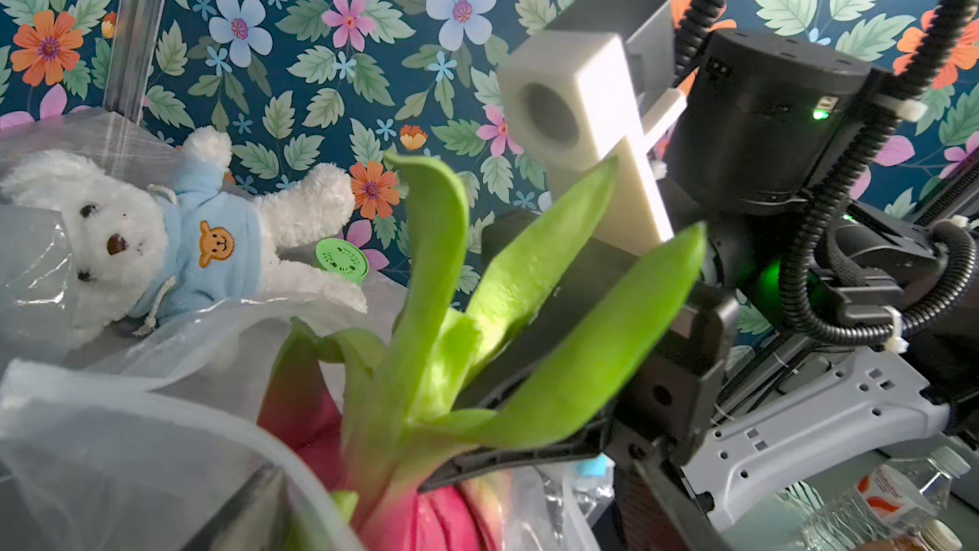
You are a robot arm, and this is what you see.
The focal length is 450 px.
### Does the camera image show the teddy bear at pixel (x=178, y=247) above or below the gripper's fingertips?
above

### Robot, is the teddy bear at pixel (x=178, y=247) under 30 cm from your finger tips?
no

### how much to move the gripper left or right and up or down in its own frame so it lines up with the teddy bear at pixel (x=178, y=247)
left by 24.8 cm / down by 10.3 cm

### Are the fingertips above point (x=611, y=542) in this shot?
yes

